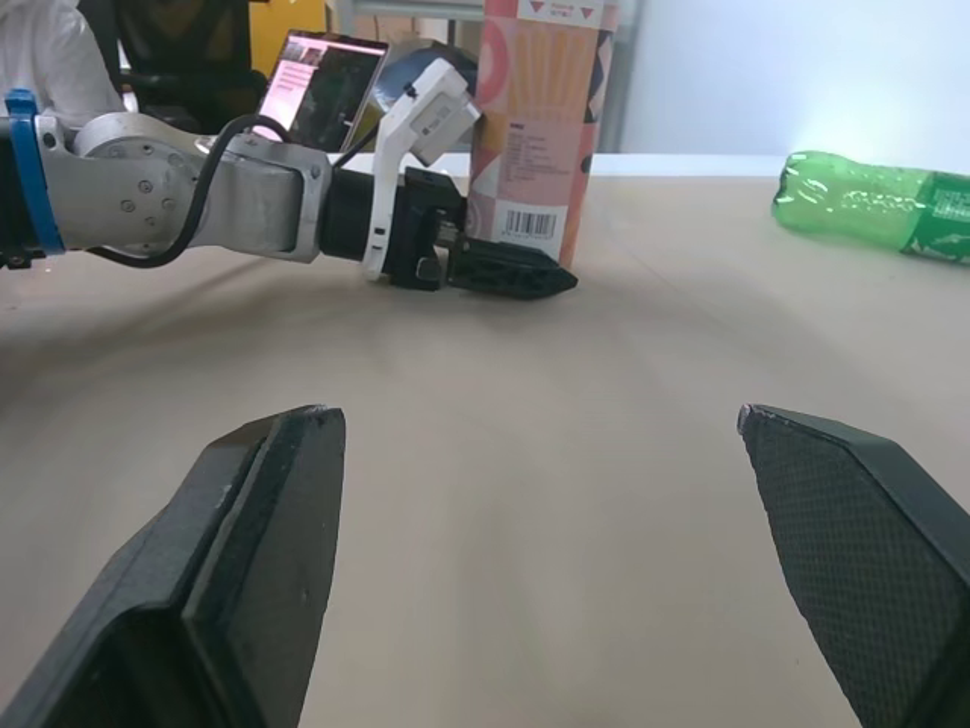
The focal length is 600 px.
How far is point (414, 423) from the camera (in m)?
0.239
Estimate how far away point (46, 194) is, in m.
0.248
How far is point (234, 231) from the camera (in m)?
0.302
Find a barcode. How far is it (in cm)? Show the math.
Location: (523, 223)
Edge pixels: (506, 222), (556, 227)
Size in pixels = sqrt((556 - 506)^2 + (227 - 222)^2) = 50 px
Physical size: about 2.9 cm
Depth = focal length * physical size / size in pixels = 600 * 2.9 / 50 = 34.8 cm
